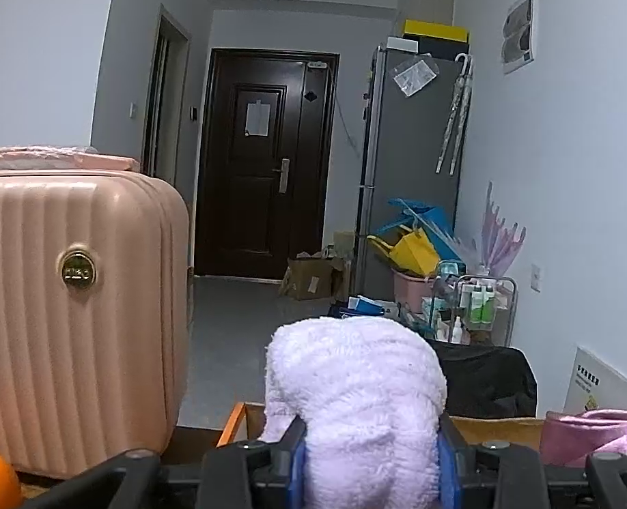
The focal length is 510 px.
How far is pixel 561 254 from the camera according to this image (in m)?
1.520

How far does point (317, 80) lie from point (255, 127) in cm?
71.1

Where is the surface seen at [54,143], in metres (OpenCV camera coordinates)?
(-1.349, -0.589, 2.367)

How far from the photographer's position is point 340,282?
13.616 feet

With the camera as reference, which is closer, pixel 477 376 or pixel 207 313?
pixel 477 376

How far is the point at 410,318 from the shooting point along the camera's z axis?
250.1cm

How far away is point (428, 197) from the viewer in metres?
2.868

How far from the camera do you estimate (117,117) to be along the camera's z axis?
267.8 centimetres

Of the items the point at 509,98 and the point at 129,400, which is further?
the point at 509,98

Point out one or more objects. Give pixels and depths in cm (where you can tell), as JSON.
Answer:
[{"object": "orange-rimmed box", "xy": [231, 428]}, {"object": "ribbed pink suitcase", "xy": [16, 318], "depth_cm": 30.9}, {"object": "fluffy lilac towel", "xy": [361, 407], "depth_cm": 12.8}]

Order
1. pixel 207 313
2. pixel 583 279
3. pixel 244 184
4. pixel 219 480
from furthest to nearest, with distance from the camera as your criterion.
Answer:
pixel 244 184 > pixel 207 313 > pixel 583 279 > pixel 219 480

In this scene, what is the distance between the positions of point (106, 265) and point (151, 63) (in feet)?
10.603

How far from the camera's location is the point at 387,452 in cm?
11.8

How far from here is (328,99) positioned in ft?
14.782

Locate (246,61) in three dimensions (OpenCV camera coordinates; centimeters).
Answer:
(-64.5, -176.5, 443.9)

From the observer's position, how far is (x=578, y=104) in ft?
4.721

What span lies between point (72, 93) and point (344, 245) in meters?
2.776

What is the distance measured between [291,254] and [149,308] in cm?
439.7
